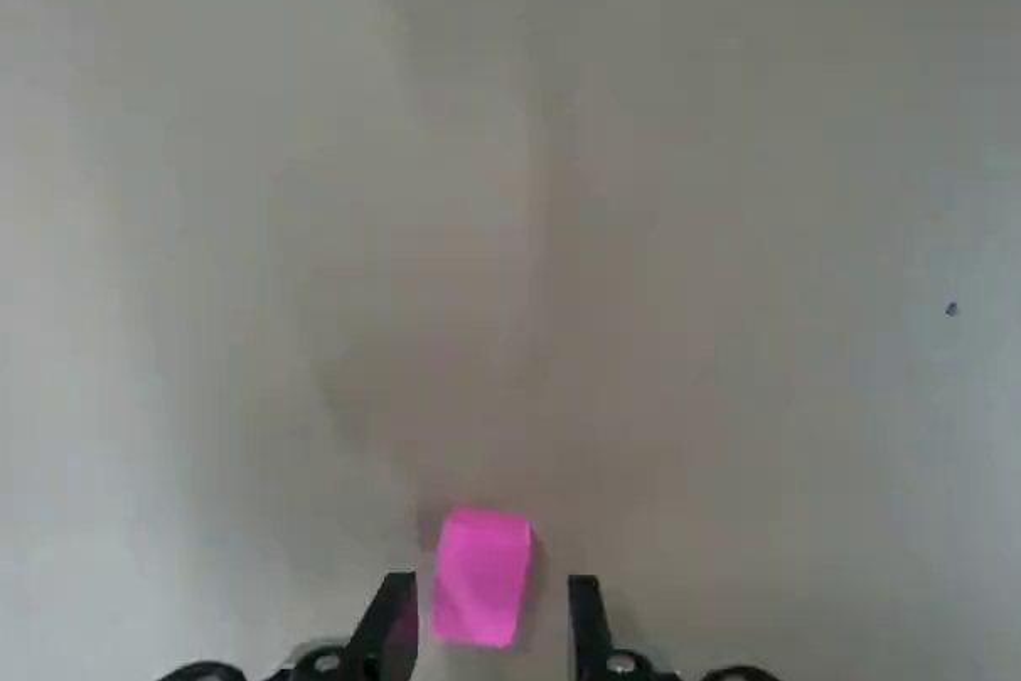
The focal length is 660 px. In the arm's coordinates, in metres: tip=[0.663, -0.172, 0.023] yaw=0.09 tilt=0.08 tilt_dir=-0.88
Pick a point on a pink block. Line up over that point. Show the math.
Pink block: at (482, 555)
Going straight down, the gripper lands at: (495, 581)
Offset right in the image ≈ -0.003 m
Offset up in the image ≈ 0.007 m
Image right, in the arm's axes = (cos(yaw), sin(yaw)) = (cos(0.09), sin(0.09)) = (0.996, 0.090)
Image up, in the arm's axes = (-sin(yaw), cos(yaw)) = (-0.090, 0.996)
Move = offset right · image right + offset up · image up = -0.003 · (0.996, 0.090) + 0.007 · (-0.090, 0.996) = (-0.004, 0.007) m
Goal = tip + move = (0.663, -0.172) + (-0.004, 0.007) = (0.659, -0.165) m
Length of the move = √((-0.004)² + 0.007²) = 0.008 m
Lined up before moving (within 0.02 m)? 0.008 < 0.02, so yes
